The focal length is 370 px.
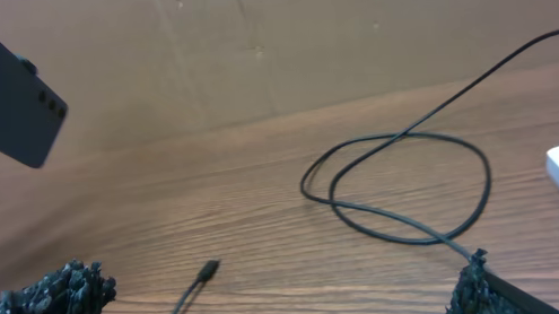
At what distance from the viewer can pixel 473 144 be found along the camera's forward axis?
1.379 feet

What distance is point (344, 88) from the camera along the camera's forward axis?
2.011 ft

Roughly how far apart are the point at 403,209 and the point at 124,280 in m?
0.301

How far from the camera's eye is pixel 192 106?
681mm

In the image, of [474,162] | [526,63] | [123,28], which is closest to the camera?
[474,162]

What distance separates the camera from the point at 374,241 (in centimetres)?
34.0

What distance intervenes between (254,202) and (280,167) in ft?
0.243

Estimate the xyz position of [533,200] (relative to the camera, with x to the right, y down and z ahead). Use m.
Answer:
(0.227, 0.039, 0.326)

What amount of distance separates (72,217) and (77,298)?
54.3 cm

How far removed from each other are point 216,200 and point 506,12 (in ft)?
1.589

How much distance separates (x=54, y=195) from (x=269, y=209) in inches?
17.26

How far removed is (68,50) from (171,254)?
18.88 inches

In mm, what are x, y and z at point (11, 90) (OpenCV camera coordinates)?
(-233, -58, 315)

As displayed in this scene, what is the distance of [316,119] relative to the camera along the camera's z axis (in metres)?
0.598

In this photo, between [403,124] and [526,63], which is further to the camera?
[526,63]

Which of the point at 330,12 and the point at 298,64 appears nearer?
the point at 330,12

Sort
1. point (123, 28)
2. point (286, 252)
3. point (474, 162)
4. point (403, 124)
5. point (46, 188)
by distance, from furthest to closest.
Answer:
1. point (46, 188)
2. point (123, 28)
3. point (403, 124)
4. point (474, 162)
5. point (286, 252)

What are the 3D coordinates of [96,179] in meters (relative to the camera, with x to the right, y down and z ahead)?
(-0.325, 0.039, 0.649)

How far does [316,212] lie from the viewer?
15.69 inches

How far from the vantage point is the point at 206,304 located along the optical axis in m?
0.334

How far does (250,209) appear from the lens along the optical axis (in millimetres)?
438

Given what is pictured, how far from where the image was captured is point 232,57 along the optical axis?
61.9cm
